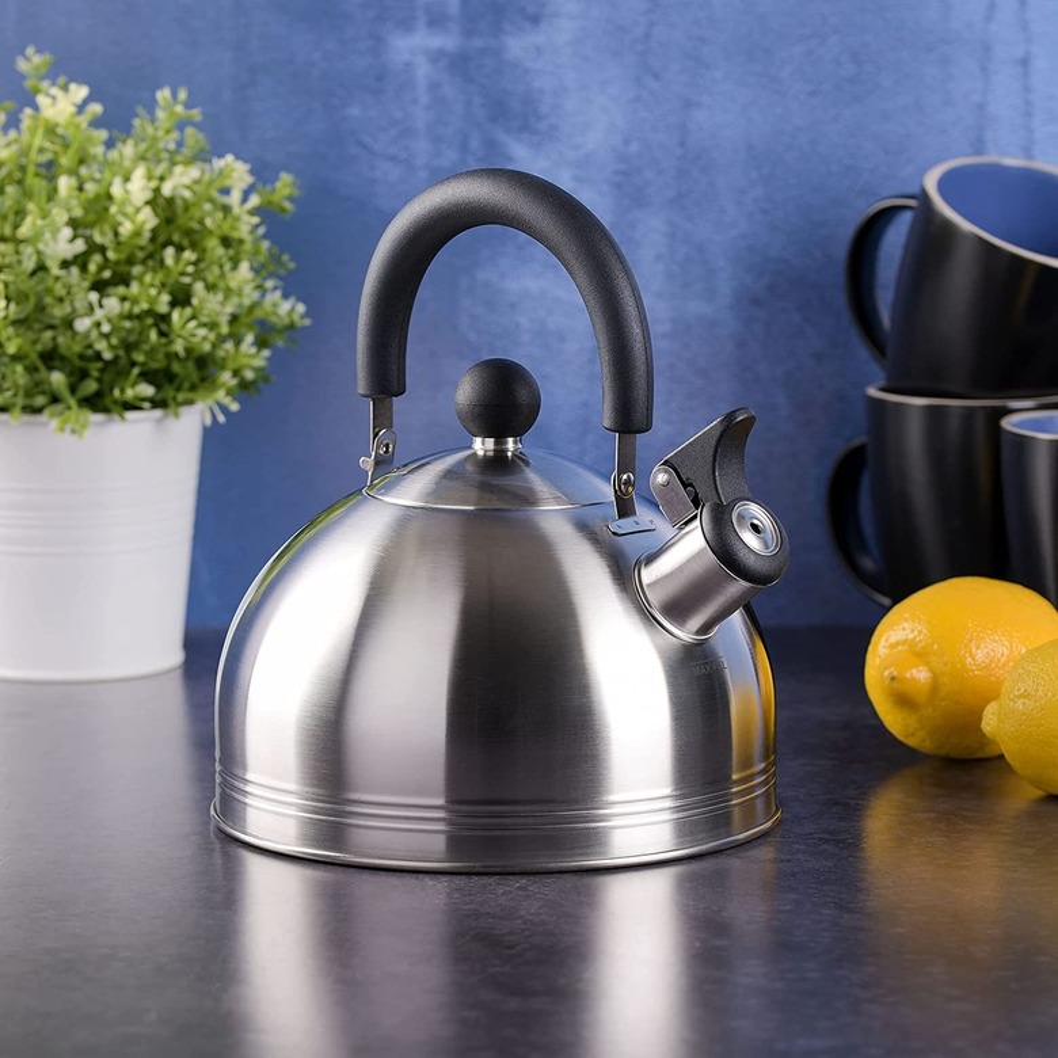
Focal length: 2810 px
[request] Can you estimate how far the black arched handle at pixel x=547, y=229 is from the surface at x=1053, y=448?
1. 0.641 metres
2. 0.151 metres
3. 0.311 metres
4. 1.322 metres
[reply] 3.
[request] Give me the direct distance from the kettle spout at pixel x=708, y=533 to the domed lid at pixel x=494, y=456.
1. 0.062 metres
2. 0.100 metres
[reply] 2.
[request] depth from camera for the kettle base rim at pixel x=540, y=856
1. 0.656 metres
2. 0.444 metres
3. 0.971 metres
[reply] 3.
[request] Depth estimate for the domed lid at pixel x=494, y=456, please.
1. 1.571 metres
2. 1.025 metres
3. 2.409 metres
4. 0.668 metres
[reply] 2.
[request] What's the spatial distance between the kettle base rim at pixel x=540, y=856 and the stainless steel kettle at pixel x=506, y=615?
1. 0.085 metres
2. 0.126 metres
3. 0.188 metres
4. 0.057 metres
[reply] 1.
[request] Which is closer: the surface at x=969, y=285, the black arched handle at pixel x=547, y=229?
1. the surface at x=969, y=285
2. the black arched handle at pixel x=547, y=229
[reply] 2.
